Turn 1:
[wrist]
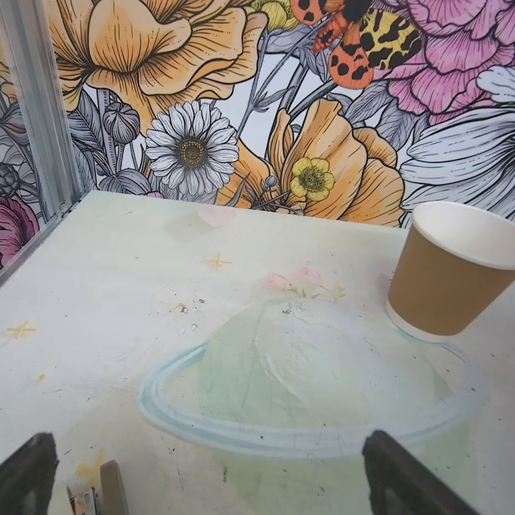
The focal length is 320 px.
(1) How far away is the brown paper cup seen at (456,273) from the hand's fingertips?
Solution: About 9 in from the brown paper cup seen at (456,273).
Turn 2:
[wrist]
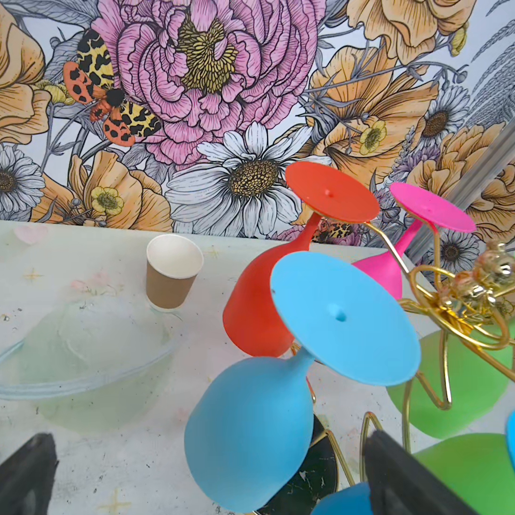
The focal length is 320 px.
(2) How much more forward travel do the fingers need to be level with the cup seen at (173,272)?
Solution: Close to 14 in.
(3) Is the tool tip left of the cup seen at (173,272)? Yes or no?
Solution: no
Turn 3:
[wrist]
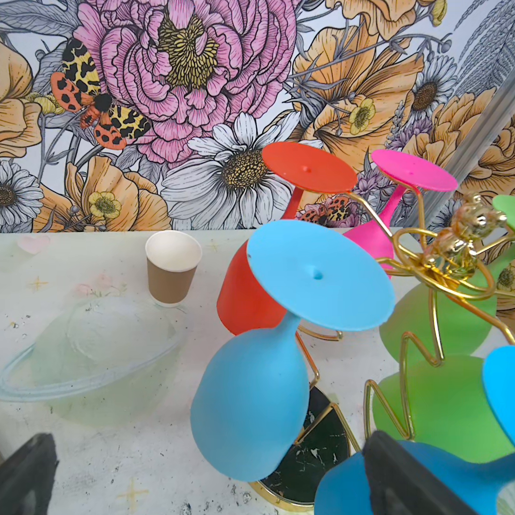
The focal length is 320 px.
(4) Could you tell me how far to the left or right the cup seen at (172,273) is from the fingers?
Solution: Should be 2 in left.
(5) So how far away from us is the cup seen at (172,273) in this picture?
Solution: Looks like 18 in.
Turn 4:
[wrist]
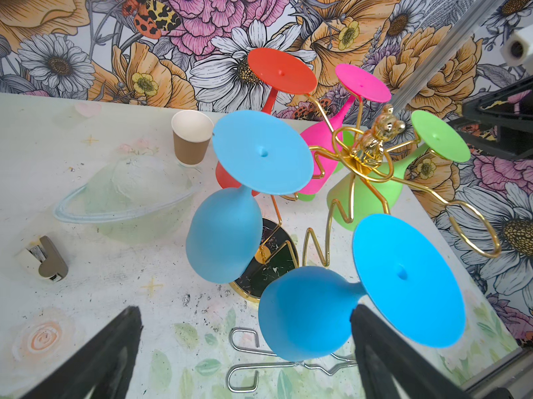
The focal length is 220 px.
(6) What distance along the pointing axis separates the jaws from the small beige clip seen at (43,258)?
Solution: 8 in along the approach axis.
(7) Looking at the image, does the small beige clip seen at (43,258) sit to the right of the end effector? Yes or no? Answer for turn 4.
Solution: no
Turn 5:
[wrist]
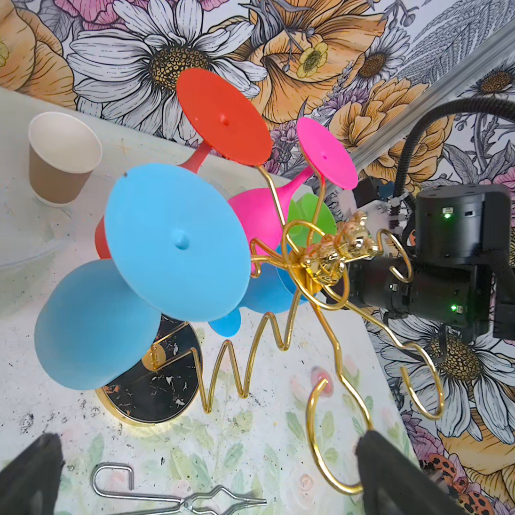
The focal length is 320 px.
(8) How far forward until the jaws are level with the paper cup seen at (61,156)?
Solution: About 14 in, forward only.
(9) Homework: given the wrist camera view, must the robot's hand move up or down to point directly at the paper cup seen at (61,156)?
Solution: Move the hand up.
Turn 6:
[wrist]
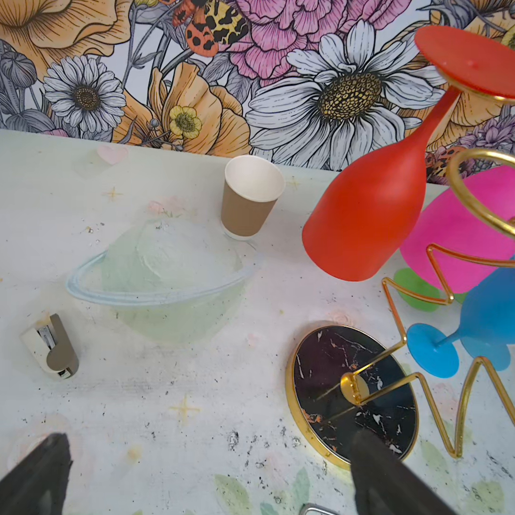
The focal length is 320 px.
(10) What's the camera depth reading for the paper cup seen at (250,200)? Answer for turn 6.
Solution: 16 in or so.
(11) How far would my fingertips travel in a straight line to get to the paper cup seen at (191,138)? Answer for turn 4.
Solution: Close to 16 in.
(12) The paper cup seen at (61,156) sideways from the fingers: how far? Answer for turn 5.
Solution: About 7 in left.
